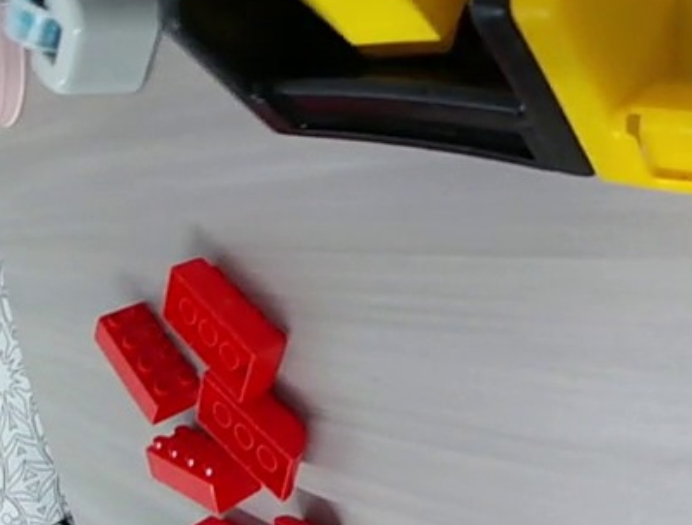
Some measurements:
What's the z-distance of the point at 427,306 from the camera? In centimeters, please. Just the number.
26.5
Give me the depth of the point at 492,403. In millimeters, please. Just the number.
256
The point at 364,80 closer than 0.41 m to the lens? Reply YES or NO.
YES.
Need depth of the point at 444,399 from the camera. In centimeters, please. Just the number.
27.1
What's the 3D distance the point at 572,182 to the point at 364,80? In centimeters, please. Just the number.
7.0
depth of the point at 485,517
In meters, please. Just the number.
0.273
